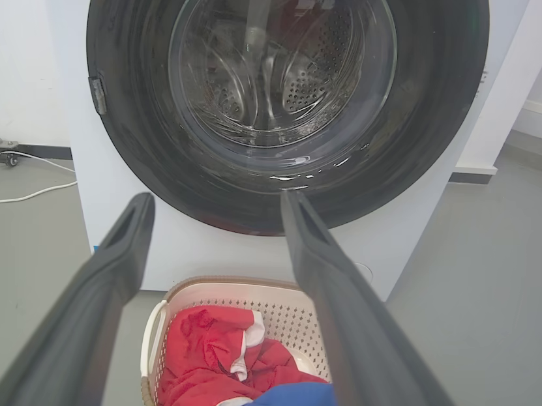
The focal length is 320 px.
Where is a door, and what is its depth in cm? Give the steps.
Pixel: (130, 57)
Opposite edges: (92, 94), (473, 94)
Size in pixels = 473 − 92 = 381 px
Real size ≈ 48.8 cm
Distance from the camera = focal length × real size ÷ size in pixels = 320 × 48.8 ÷ 381 = 41.0 cm
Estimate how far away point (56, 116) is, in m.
1.106
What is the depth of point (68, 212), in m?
0.931
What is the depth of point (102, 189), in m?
0.536
